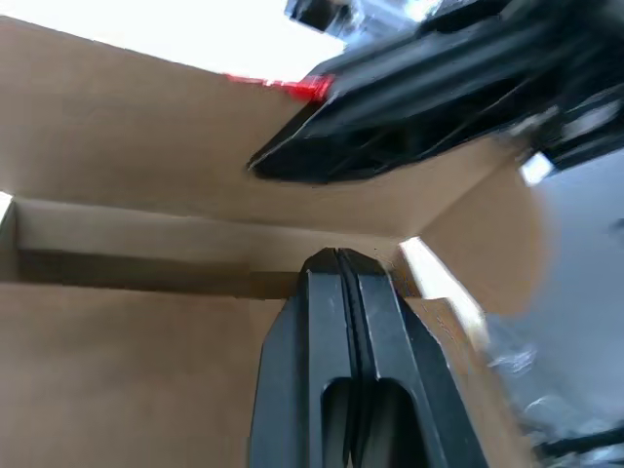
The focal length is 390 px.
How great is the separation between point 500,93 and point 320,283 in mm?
57

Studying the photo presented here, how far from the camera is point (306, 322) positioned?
0.207ft

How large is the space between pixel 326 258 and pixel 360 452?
3.7 cm

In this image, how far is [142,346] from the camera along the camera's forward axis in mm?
97

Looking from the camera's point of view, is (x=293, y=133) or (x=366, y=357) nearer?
(x=366, y=357)

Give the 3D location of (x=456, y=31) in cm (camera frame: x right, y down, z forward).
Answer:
(3.3, -4.8, 8.8)

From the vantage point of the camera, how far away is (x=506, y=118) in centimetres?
8.9

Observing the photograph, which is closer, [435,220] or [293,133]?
[293,133]

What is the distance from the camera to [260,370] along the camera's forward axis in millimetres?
61

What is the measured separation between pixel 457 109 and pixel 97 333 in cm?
10.0

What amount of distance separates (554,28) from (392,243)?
0.17m

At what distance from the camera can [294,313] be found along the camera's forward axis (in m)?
0.07

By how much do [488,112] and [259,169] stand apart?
0.06m

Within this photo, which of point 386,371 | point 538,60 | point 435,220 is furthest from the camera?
point 435,220

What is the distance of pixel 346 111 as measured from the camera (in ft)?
0.28

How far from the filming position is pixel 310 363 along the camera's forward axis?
5.7cm

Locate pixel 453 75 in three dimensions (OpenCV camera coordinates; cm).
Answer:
(3.0, -3.4, 8.1)

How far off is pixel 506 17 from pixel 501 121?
0.02 meters

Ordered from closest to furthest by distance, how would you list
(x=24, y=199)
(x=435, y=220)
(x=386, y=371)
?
(x=386, y=371)
(x=24, y=199)
(x=435, y=220)

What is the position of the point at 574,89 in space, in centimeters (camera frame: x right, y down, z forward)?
(6.0, -3.4, 8.6)

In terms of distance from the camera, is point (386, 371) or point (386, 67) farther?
point (386, 67)

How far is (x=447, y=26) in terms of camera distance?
87 millimetres

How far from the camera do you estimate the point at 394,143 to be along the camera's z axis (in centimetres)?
9.0
